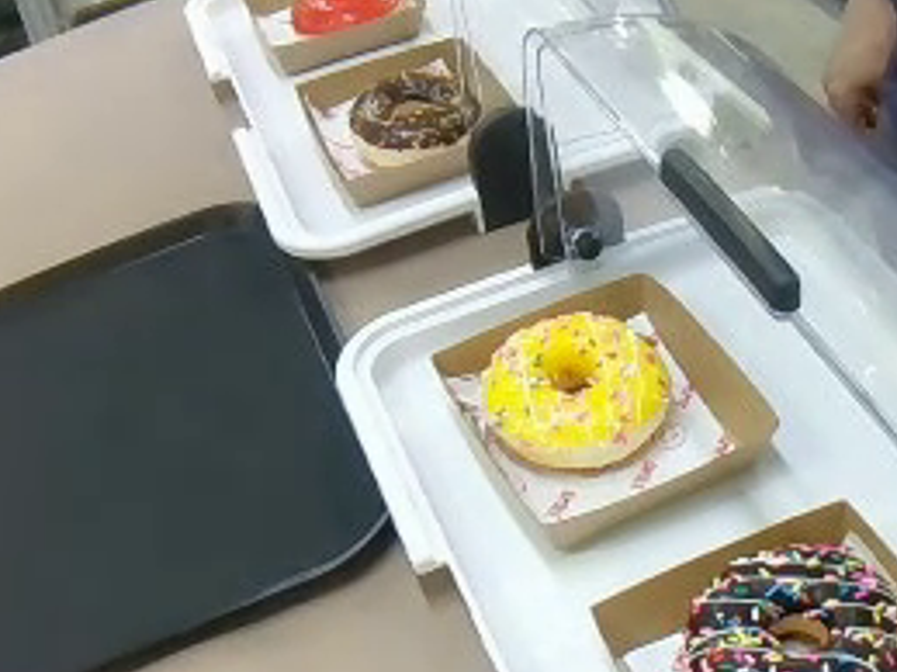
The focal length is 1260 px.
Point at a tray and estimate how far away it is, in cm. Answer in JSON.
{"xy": [119, 407], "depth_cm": 73.5}
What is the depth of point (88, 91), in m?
1.05
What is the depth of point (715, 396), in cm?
62.1
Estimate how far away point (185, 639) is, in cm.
59.8
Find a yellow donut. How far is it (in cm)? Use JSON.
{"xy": [573, 386], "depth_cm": 64.2}
